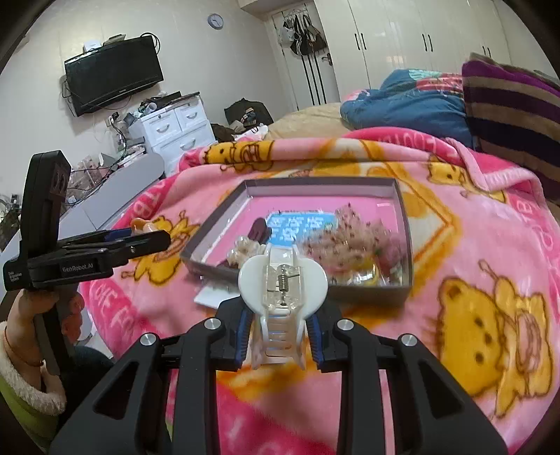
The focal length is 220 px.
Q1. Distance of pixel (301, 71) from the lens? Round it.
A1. Approximately 257 cm

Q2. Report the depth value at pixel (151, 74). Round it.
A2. Approximately 111 cm

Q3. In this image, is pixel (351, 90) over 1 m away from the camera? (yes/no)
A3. Yes

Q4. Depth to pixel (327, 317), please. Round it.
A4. Approximately 8 cm

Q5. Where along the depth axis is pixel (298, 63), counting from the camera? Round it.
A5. Approximately 250 cm

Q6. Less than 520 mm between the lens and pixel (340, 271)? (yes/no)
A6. Yes

